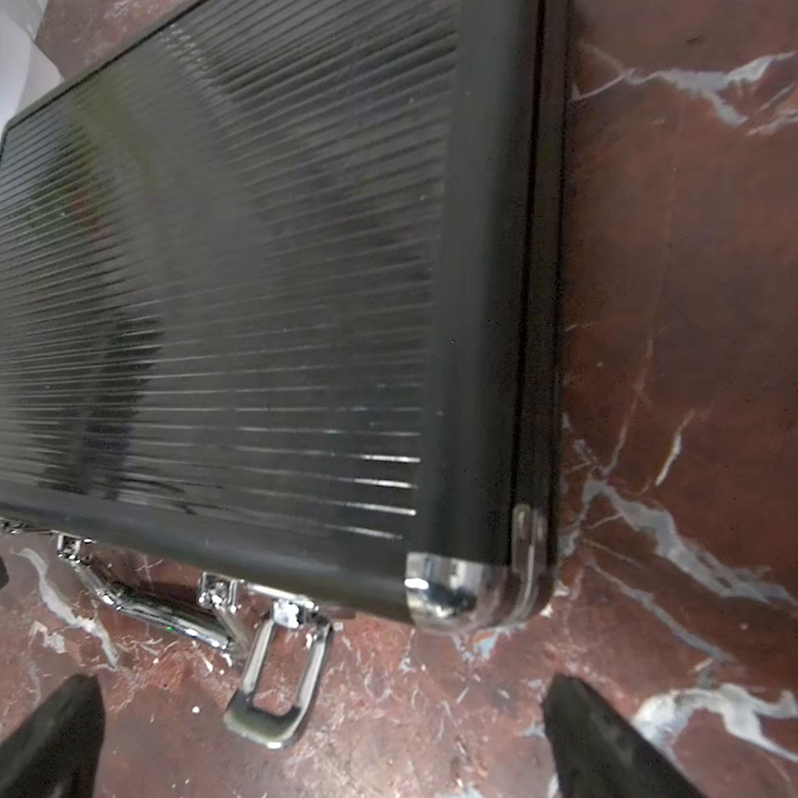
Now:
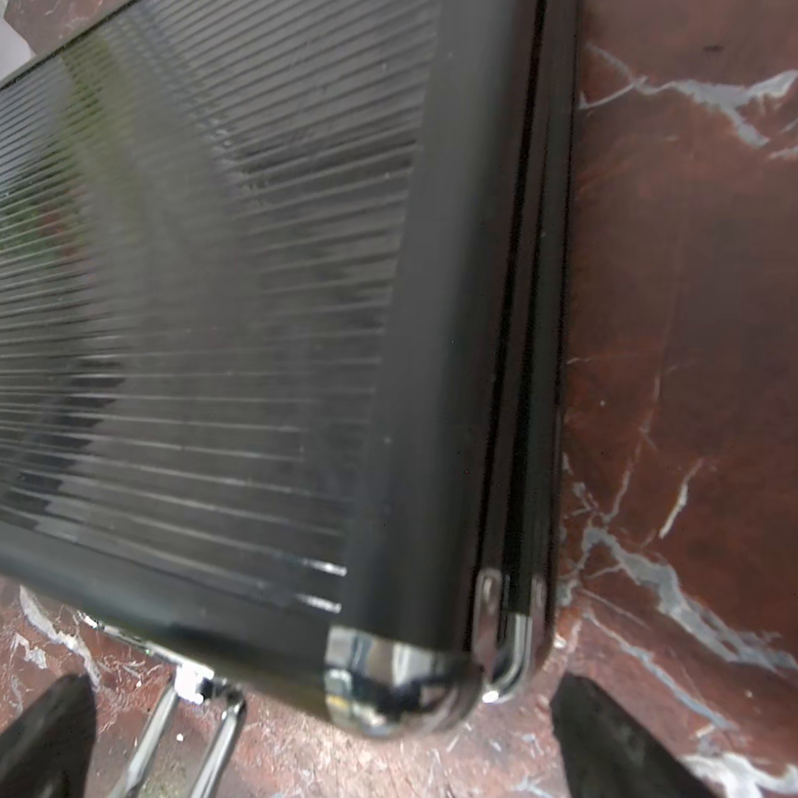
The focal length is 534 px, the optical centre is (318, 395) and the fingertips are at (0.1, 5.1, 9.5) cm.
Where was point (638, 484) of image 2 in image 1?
[635, 437]
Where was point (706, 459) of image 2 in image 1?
[697, 410]
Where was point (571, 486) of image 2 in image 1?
[571, 443]
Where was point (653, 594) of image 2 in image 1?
[650, 539]
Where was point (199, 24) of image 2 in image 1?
[233, 41]
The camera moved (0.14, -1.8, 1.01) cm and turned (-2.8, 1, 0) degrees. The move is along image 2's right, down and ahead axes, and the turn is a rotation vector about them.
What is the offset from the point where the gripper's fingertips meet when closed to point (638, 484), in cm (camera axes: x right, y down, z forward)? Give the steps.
Same point in image 1: (635, 437)
Lens distortion: small
With the camera's turn undone = (635, 437) rotated by (2.8, -1, 0) degrees = (622, 411)
Parallax in y = 411 - 484 = -73 px
Pixels from centre = 411 - 395 = 16 px
Depth = (focal length * move down - pixels from centre * move ahead) / parallax = (534 * (-1.8) - 16 * 1.01) / (-73) = (-961.2 - 16.16) / (-73) = -977.36 / (-73) = 13.4 cm
Right of the camera ≈ 8.1 cm
Down from the camera ≈ 2.1 cm
Offset = (right, down, depth) - fingertips = (8.1, 2.1, 13.4) - (0.1, 5.1, 9.5) = (8.0, -3.0, 3.9) cm
Between the fingers? no
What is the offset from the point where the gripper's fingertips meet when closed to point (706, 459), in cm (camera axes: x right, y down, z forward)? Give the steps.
Same point in image 1: (697, 410)
Lens distortion: small
With the camera's turn undone = (697, 410) rotated by (2.8, -1, 0) degrees = (683, 384)
Parallax in y = 384 - 459 = -75 px
Pixels from centre = 384 - 395 = -11 px
Depth = (focal length * move down - pixels from centre * move ahead) / parallax = (534 * (-1.8) - (-11) * 1.01) / (-75) = (-961.2 - (-11.11)) / (-75) = -950.09 / (-75) = 12.7 cm
Right of the camera = (x - centre x) * depth / focal length = (706 - 318) * 12.7 / 534 = 9.2 cm
Down from the camera = (y - centre y) * depth / focal length = (459 - 395) * 12.7 / 534 = 1.5 cm
Offset = (right, down, depth) - fingertips = (9.2, 1.5, 12.7) - (0.1, 5.1, 9.5) = (9.1, -3.6, 3.2) cm
Between the fingers? no
